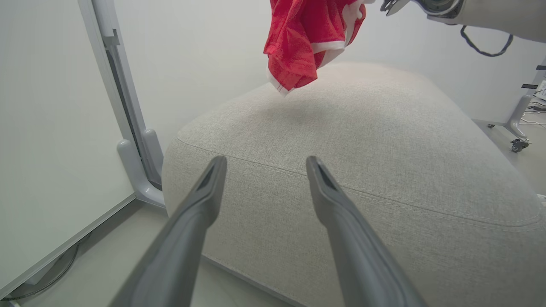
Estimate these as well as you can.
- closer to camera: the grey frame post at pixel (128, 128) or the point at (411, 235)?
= point at (411, 235)
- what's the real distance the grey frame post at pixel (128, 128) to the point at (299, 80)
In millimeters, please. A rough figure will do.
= 508
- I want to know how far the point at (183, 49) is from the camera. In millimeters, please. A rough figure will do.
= 657
